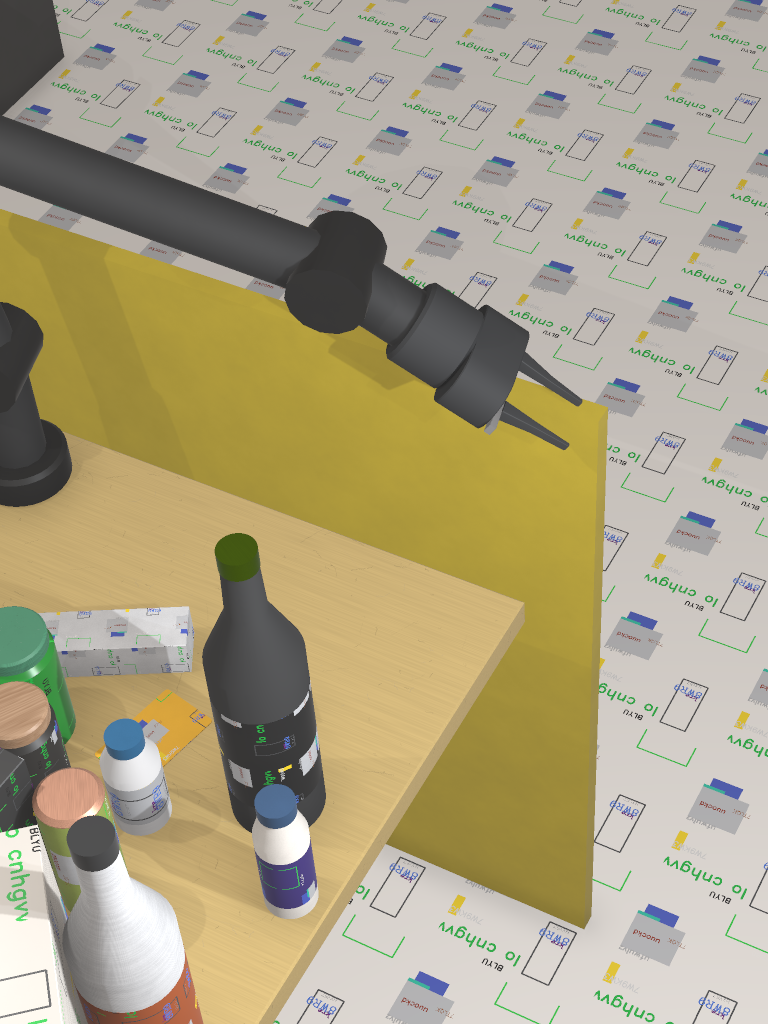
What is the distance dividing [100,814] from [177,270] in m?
0.618

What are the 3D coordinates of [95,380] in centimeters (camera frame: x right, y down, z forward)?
(-29.4, -13.4, 205.2)

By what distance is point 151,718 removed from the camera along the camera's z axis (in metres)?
1.670

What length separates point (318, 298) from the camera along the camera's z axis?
158.7cm

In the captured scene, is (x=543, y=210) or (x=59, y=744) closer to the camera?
(x=59, y=744)

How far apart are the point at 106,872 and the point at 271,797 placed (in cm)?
23.2

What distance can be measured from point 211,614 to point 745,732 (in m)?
0.987

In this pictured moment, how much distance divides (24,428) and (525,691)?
1.937 ft

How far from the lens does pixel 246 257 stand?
1585 mm

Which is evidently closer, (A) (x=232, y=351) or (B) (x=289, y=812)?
(B) (x=289, y=812)

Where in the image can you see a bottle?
[284,853]

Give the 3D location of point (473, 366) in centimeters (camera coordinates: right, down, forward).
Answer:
(7.1, -11.5, 159.8)

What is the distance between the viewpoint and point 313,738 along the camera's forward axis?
153.0 cm

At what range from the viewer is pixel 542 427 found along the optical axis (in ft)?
5.371

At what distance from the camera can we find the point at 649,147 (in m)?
3.304

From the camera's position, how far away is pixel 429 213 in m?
3.223

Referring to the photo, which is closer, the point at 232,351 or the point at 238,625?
the point at 238,625

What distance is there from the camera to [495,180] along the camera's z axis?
10.728 ft
